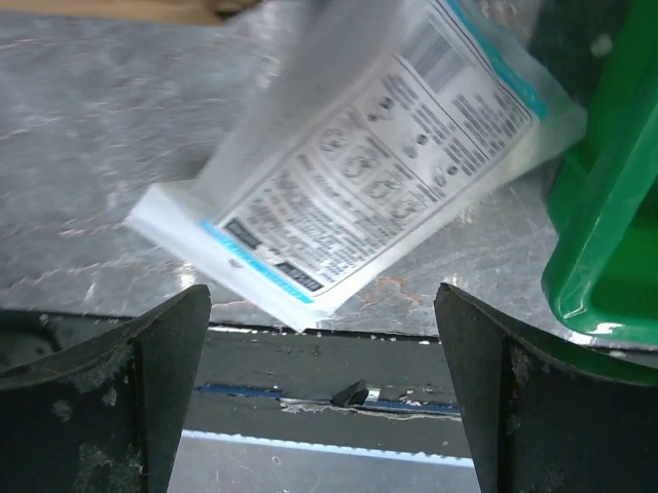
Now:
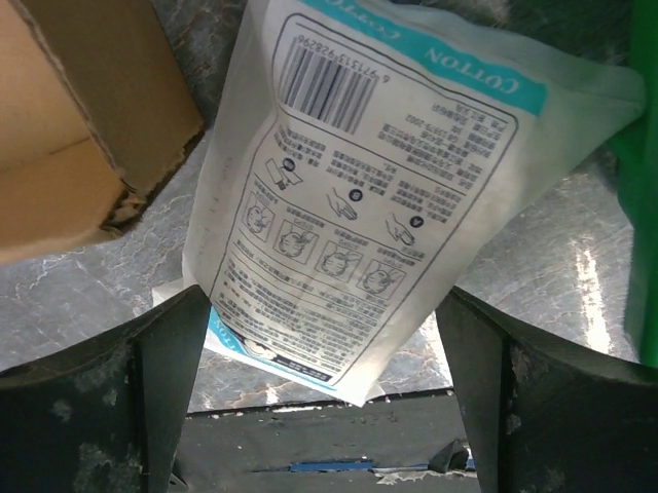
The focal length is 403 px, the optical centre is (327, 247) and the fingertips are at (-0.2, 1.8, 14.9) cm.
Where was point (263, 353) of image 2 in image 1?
[271, 258]
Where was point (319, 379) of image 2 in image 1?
[307, 289]
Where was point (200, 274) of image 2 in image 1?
[237, 178]
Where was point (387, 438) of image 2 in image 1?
[303, 370]
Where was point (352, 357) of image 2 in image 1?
[350, 270]
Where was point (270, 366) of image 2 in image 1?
[262, 273]
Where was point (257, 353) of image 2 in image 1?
[264, 258]
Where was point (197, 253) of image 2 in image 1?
[242, 158]
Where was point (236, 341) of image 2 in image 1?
[241, 246]
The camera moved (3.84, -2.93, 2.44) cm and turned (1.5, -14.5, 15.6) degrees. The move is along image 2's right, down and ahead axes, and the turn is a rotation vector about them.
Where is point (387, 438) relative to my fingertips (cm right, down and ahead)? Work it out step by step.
Match in image 1: (303, 370)
Lens distortion: small
Without the rotation = (303, 370) rotated by (-1.5, 14.5, -15.6) degrees = (442, 373)
Parallax in y = 373 - 438 = -65 px
Pixels from centre = 373 - 247 = 126 px
Depth = (focal length · move down - pixels from centre · move ahead) / parallax = (403 · (-2.93) - 126 · 2.44) / (-65) = (-1180.79 - 307.44) / (-65) = -1488.23 / (-65) = 22.9 cm
Right of the camera = (x - centre x) · depth / focal length = (387 - 327) · 22.9 / 403 = 3.4 cm
Down from the camera = (y - centre y) · depth / focal length = (438 - 247) · 22.9 / 403 = 10.9 cm
From the fingertips = (right, down, depth) - fingertips = (3.4, 10.9, 22.9) - (-0.2, 1.8, 14.9) = (3.6, 9.1, 8.0) cm
Would the fingertips close on that exact spot? no
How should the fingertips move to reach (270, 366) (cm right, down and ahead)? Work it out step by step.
Match in image 1: (262, 273)
Lens distortion: small
Without the rotation = (262, 273) rotated by (-1.5, 14.5, -15.6) degrees = (374, 286)
Parallax in x = 374 - 270 = 104 px
Pixels from centre = 374 - 327 = 47 px
Depth = (focal length · move right - pixels from centre · move ahead) / parallax = (403 · 3.84 - 47 · 2.44) / 104 = (1547.52 - 114.68) / 104 = 1432.84 / 104 = 13.8 cm
Right of the camera = (x - centre x) · depth / focal length = (270 - 327) · 13.8 / 403 = -2.0 cm
Down from the camera = (y - centre y) · depth / focal length = (366 - 247) · 13.8 / 403 = 4.1 cm
From the fingertips = (right, down, depth) - fingertips = (-2.0, 4.1, 13.8) - (-0.2, 1.8, 14.9) = (-1.8, 2.3, -1.1) cm
Would the fingertips close on that exact spot? yes
